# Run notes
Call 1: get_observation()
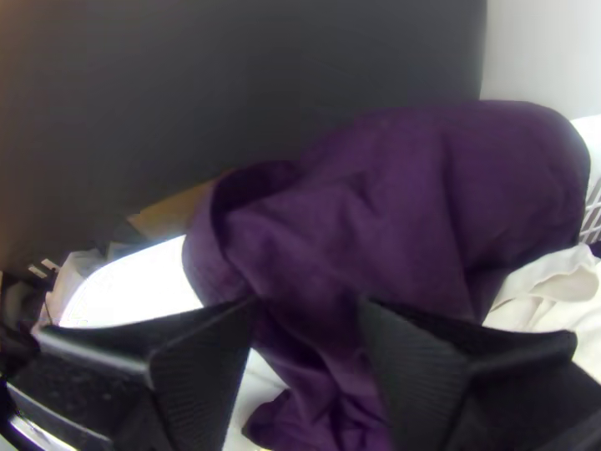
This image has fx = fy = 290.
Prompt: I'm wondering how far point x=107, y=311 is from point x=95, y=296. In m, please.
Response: 0.013

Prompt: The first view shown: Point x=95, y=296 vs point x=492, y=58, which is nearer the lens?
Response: point x=95, y=296

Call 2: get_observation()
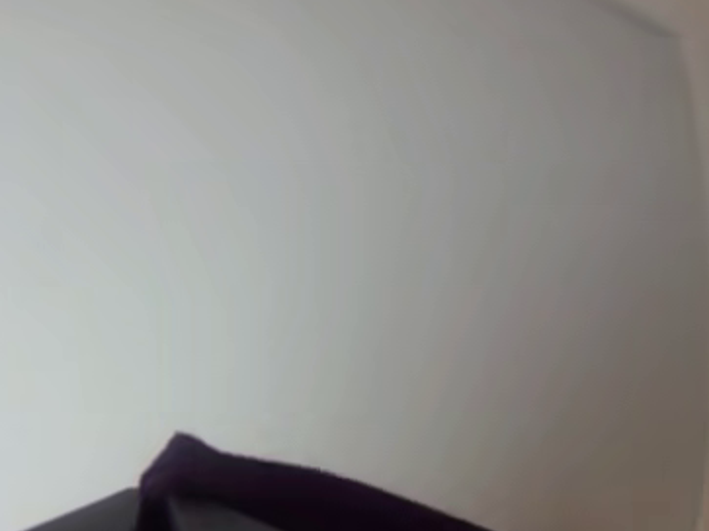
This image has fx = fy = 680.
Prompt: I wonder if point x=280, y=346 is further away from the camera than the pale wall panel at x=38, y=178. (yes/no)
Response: yes

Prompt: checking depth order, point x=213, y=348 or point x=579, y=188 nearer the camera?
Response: point x=213, y=348

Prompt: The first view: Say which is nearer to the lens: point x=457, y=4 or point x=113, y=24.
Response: point x=113, y=24

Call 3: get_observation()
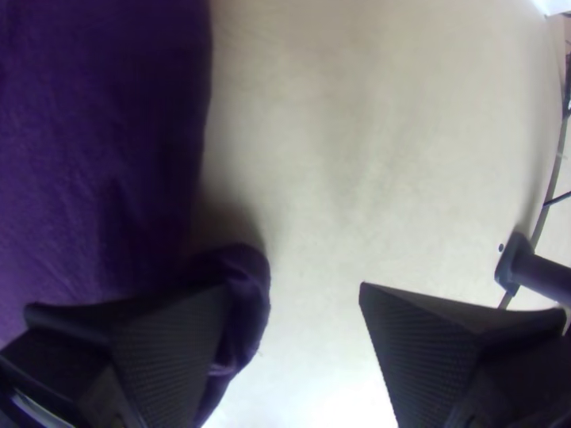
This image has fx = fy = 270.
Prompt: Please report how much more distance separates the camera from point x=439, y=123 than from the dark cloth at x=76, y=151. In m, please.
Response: 0.047

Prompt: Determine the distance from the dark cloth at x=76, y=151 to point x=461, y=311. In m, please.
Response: 0.145

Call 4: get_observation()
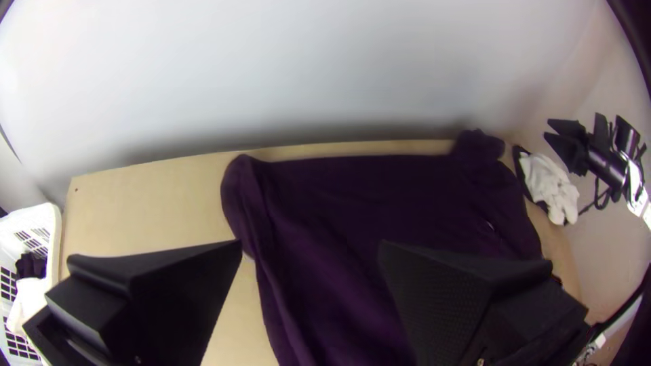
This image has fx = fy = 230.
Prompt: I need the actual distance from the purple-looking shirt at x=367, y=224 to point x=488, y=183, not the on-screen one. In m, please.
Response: 0.296

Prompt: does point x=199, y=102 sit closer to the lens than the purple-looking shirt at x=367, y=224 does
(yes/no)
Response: no

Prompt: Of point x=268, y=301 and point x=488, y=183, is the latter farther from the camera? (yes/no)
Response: yes

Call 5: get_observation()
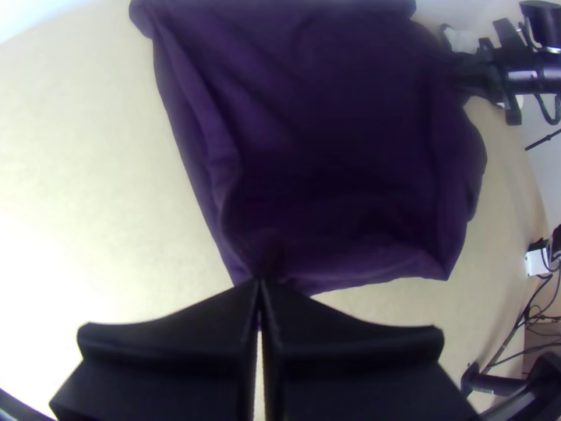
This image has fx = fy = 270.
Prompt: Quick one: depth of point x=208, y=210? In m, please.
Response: 0.226

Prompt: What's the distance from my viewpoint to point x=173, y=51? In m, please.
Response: 0.232

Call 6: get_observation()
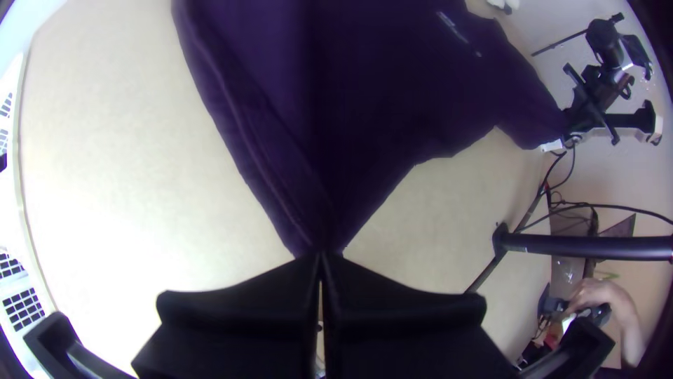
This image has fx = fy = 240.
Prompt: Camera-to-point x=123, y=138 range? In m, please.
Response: 0.179

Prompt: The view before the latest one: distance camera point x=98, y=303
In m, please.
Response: 0.181

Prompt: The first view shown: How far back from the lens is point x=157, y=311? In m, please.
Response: 0.143

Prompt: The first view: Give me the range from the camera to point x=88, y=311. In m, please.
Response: 0.137

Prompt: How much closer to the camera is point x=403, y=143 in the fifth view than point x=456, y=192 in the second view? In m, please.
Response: 0.350

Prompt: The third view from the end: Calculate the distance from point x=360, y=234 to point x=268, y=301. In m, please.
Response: 0.137

